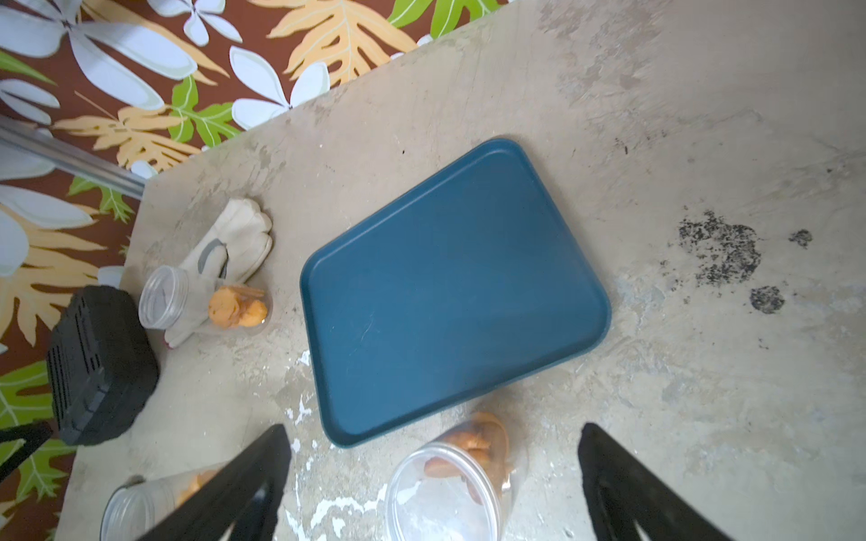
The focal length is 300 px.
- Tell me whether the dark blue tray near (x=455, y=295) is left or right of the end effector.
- right
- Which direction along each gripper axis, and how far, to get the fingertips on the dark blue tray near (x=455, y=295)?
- 23 mm to the right, 74 mm down, 205 mm forward
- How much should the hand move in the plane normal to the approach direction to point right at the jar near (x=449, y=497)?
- 9 mm to the right, 87 mm down
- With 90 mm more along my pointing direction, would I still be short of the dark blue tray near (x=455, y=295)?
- yes
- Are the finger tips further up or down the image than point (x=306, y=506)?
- up
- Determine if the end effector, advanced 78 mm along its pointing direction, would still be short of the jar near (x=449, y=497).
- no
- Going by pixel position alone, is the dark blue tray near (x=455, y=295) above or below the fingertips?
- above
